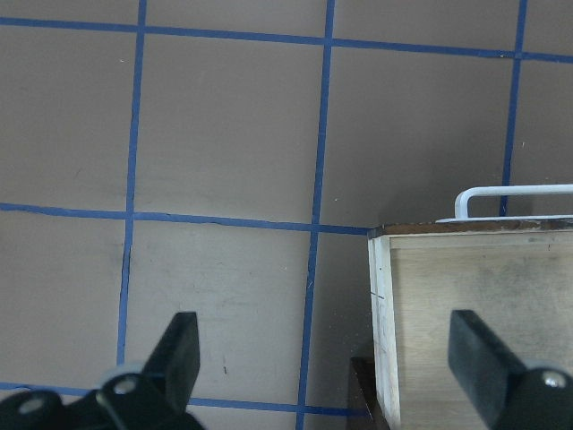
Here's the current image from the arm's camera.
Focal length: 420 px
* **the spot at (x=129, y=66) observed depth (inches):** 21
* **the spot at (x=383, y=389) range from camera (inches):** 16
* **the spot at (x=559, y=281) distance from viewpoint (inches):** 17
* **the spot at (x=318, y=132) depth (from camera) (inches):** 21
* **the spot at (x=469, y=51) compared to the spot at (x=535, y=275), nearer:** spot at (x=535, y=275)
